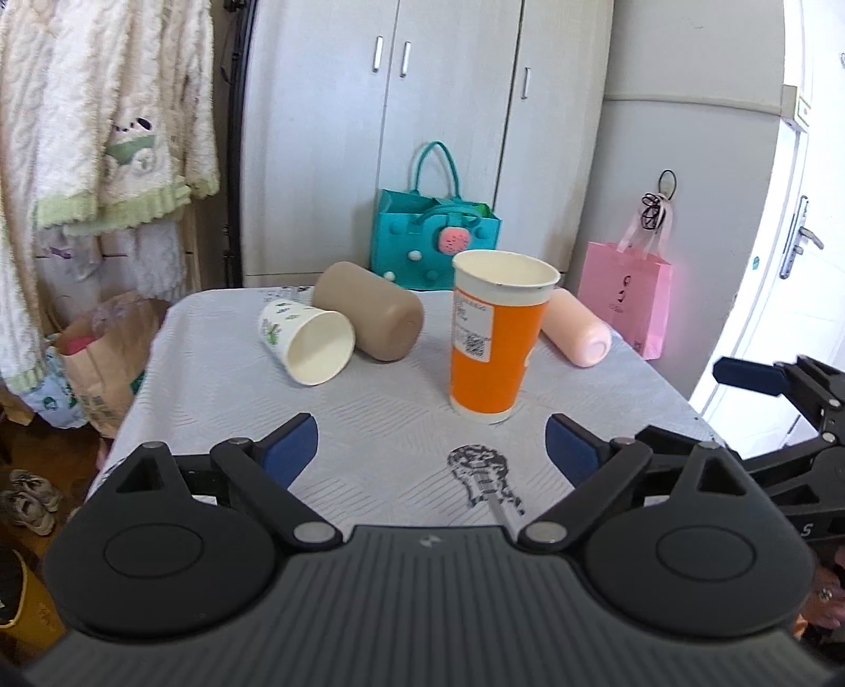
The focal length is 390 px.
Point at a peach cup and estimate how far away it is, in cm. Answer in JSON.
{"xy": [578, 329], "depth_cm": 41.7}
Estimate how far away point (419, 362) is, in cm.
39.5
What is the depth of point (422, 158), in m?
0.897
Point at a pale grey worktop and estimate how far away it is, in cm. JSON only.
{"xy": [369, 432], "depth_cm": 29.7}
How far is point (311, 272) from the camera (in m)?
1.007
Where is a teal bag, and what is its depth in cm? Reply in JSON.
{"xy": [435, 243], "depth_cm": 86.5}
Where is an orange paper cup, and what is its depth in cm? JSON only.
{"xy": [495, 344], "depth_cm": 28.2}
